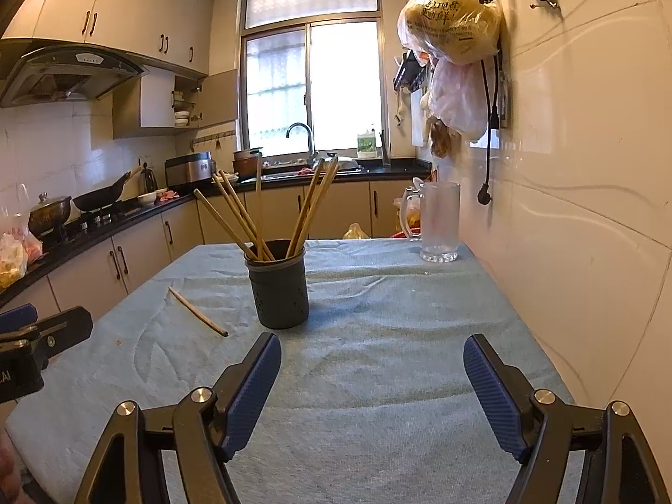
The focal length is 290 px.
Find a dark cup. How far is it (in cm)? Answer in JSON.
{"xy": [278, 283], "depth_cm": 34.4}
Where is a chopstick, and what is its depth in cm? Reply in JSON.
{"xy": [192, 308], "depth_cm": 40.0}
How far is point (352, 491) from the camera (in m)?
0.16
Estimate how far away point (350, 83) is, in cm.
191.0
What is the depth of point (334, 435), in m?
0.22
